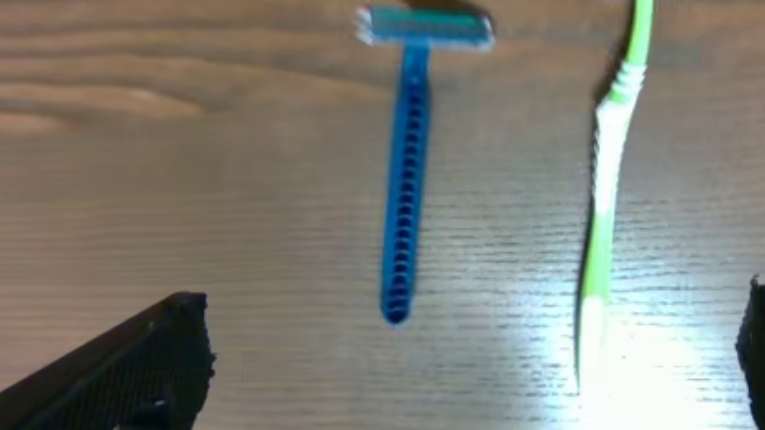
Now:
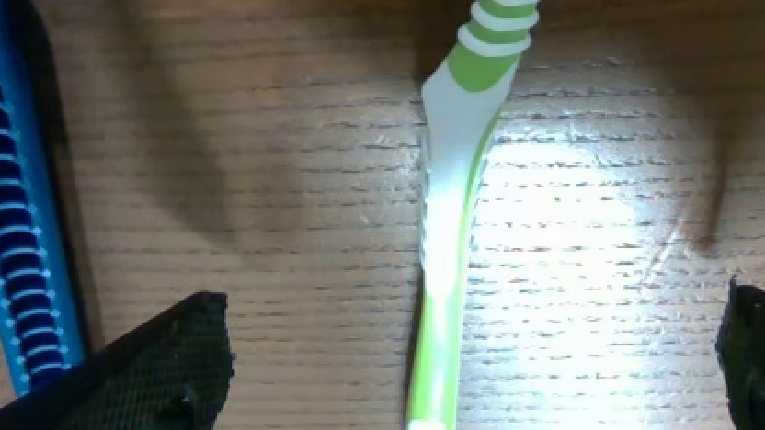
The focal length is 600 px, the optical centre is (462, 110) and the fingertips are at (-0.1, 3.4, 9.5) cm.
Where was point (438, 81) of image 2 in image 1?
[604, 105]
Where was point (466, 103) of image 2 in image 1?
[615, 114]
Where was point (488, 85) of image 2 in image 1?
[624, 105]
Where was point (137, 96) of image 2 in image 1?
[466, 121]
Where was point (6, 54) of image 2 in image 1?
[424, 100]
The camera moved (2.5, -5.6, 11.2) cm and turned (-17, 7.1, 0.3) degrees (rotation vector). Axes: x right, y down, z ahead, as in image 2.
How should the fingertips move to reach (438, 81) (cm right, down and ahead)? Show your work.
Match in image 1: (604, 105)
Lens distortion: small
Corrected for the turn = (604, 105) rotated by (17, -7.1, -0.3) degrees = (531, -78)
Disparity in y = -78 - 81 = -159 px
Pixels from centre = -78 - 110 = -188 px
Depth = (focal length · move down - pixels from centre · move ahead) / disparity = (600 · (-5.6) - (-188) · 11.2) / (-159) = (-3360 - (-2105.6)) / (-159) = -1254.4 / (-159) = 7.9 cm
Right of the camera = (x - centre x) · depth / focal length = (438 - 462) · 7.9 / 600 = -0.3 cm
Down from the camera = (y - centre y) · depth / focal length = (81 - 110) · 7.9 / 600 = -0.4 cm
From the fingertips = (right, down, depth) - fingertips = (-0.3, -0.4, 7.9) - (-0.1, 3.4, 9.5) = (-0.2, -3.8, -1.6) cm
Between the fingers? no
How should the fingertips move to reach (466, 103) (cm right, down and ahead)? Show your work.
Match in image 1: (615, 114)
Lens distortion: small
Corrected for the turn = (615, 114) rotated by (17, -7.1, -0.3) degrees = (542, -68)
Disparity in y = -68 - 103 = -171 px
Pixels from centre = -68 - 110 = -178 px
Depth = (focal length · move down - pixels from centre · move ahead) / disparity = (600 · (-5.6) - (-178) · 11.2) / (-171) = (-3360 - (-1993.6)) / (-171) = -1366.4 / (-171) = 8.0 cm
Right of the camera = (x - centre x) · depth / focal length = (466 - 462) · 8.0 / 600 = 0.1 cm
Down from the camera = (y - centre y) · depth / focal length = (103 - 110) · 8.0 / 600 = -0.1 cm
From the fingertips = (right, down, depth) - fingertips = (0.1, -0.1, 8.0) - (-0.1, 3.4, 9.5) = (0.2, -3.5, -1.5) cm
Between the fingers? no
